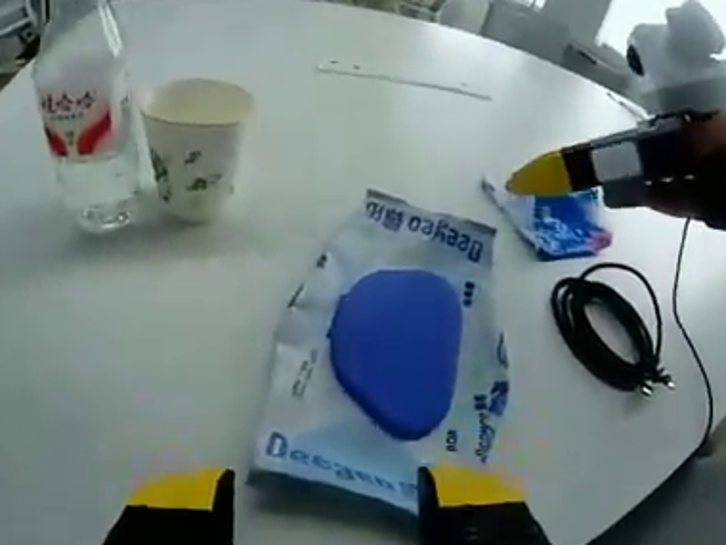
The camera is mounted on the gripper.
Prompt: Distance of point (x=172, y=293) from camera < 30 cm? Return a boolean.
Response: True

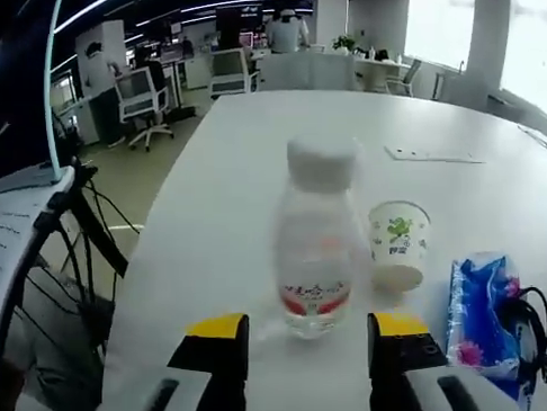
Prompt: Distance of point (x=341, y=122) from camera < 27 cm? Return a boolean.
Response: False

